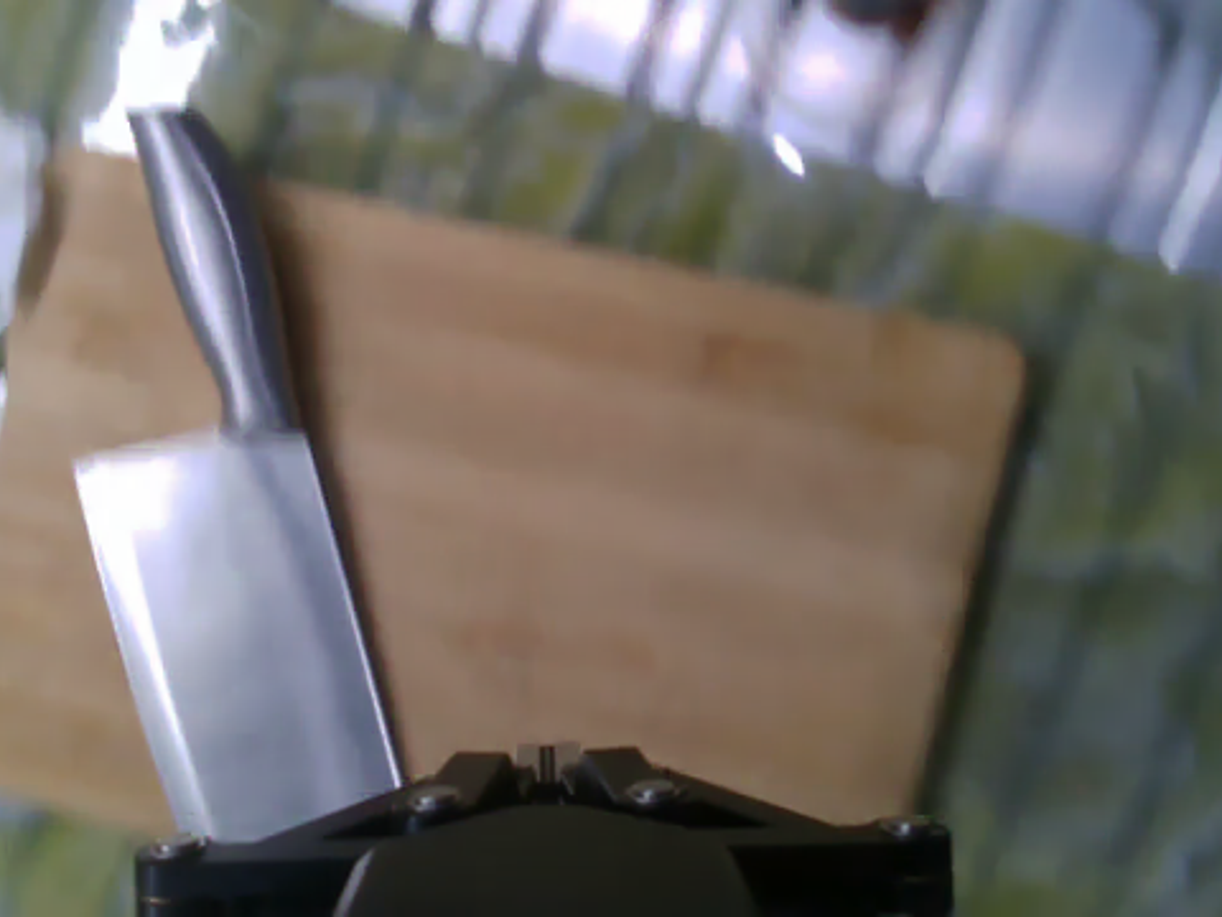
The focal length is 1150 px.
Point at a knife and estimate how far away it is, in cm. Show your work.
Position in the image: (204, 505)
Edges: (81, 506), (308, 447)
Span in the image = sqrt((308 - 81)^2 + (506 - 447)^2) = 235 px
Real span ≈ 8.2 cm
Depth = focal length * real span / span in the image = 1150 * 8.2 / 235 = 40.1 cm
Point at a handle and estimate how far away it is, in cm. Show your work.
Position in the image: (210, 230)
Edges: (176, 109), (264, 431)
Span in the image = sqrt((264 - 176)^2 + (431 - 109)^2) = 334 px
Real span ≈ 10.7 cm
Depth = focal length * real span / span in the image = 1150 * 10.7 / 334 = 36.8 cm
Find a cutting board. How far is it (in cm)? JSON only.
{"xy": [663, 459], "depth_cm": 37.4}
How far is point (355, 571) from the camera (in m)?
0.39
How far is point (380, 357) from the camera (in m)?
0.38
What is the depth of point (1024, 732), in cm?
38.0
